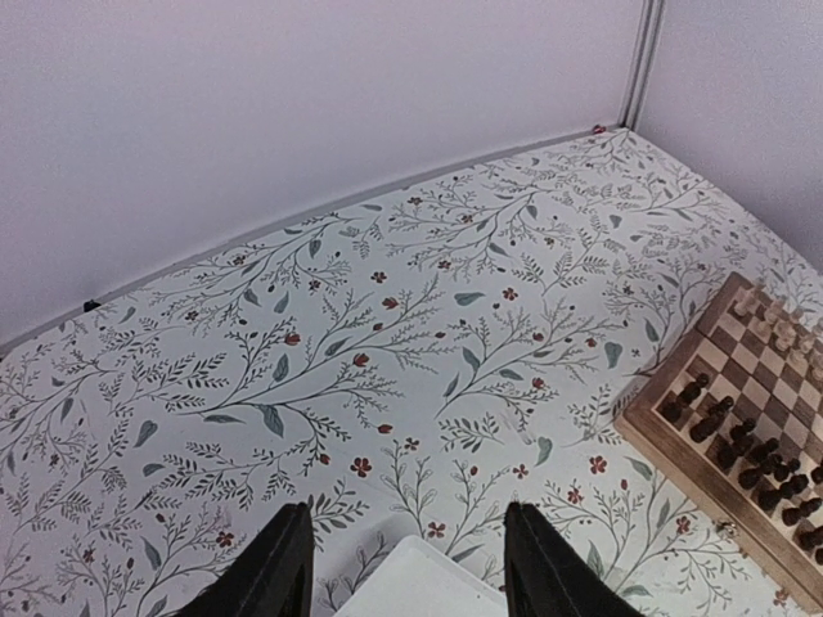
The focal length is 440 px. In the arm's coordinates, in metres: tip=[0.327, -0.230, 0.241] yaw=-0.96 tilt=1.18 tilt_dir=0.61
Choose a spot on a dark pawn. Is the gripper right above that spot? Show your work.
Dark pawn: pixel (692, 391)
Spot straight below the gripper: (409, 592)
Error right in the image: about 0.248 m
Error up in the image: about 0.135 m
Image right, in the arm's axes = (cos(yaw), sin(yaw)) = (cos(-0.96), sin(-0.96)) = (0.574, -0.819)
Image up, in the arm's axes = (-sin(yaw), cos(yaw)) = (0.819, 0.574)
Move = error right * image right + error up * image up = 0.248 * (0.574, -0.819) + 0.135 * (0.819, 0.574) = (0.253, -0.126) m
Goal = tip + move = (0.327, -0.230) + (0.253, -0.126) = (0.580, -0.356) m
Length of the move = sqrt(0.253^2 + (-0.126)^2) = 0.283 m
Lined up (within 0.02 m)? 0.283 >= 0.02, so no
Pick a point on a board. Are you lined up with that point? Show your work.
Board: pixel (773, 388)
Spot straight below the gripper: (409, 592)
Error right in the image: about 0.368 m
Error up in the image: about 0.133 m
Image right, in the arm's axes = (cos(yaw), sin(yaw)) = (cos(-0.96), sin(-0.96)) = (0.574, -0.819)
Image up, in the arm's axes = (-sin(yaw), cos(yaw)) = (0.819, 0.574)
Move = error right * image right + error up * image up = 0.368 * (0.574, -0.819) + 0.133 * (0.819, 0.574) = (0.320, -0.225) m
Goal = tip + move = (0.327, -0.230) + (0.320, -0.225) = (0.647, -0.455) m
Length of the move = sqrt(0.320^2 + (-0.225)^2) = 0.391 m
Lined up (within 0.02 m)? 0.391 >= 0.02, so no
